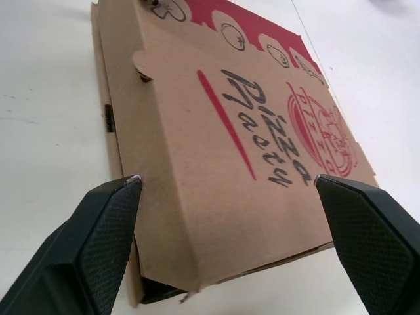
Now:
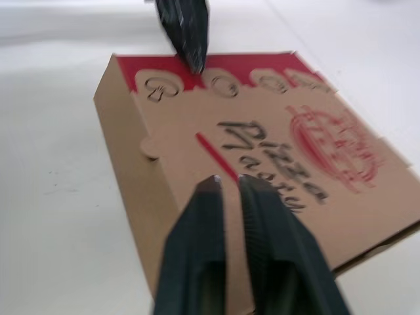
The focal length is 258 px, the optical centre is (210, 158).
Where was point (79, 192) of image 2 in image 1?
[23, 105]
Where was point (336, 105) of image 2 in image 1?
[327, 99]
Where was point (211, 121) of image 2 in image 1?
[215, 64]
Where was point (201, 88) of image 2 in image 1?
[210, 27]
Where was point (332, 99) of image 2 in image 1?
[325, 92]
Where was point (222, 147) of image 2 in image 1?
[223, 95]
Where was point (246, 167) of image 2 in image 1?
[243, 125]
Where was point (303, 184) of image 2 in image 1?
[292, 161]
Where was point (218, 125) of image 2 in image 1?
[221, 71]
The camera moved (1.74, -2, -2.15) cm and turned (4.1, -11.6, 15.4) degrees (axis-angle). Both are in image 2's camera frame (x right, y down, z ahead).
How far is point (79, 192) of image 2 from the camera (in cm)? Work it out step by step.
Same point in image 1: (23, 105)
Lens distortion: small
With the camera's turn undone = (23, 105) rotated by (-4.1, 11.6, -15.4) degrees = (90, 168)
Parallax in y = 168 - 192 = -24 px
Pixels from centre = 168 - 158 = 10 px
Depth = (focal length * move down - pixels from centre * move ahead) / parallax = (258 * (-2) - 10 * (-2.15)) / (-24) = (-516 - (-21.5)) / (-24) = -494.5 / (-24) = 20.6 cm
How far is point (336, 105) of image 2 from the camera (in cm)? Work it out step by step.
Same point in image 1: (327, 99)
Lens distortion: small
With the camera's turn undone = (327, 99) rotated by (-4.1, 11.6, -15.4) degrees = (373, 73)
Parallax in x = 373 - 336 = 37 px
Pixels from centre = 373 - 210 = 163 px
Depth = (focal length * move right - pixels from centre * move ahead) / parallax = (258 * 1.74 - 163 * (-2.15)) / 37 = (448.92 - (-350.45)) / 37 = 799.37 / 37 = 21.6 cm
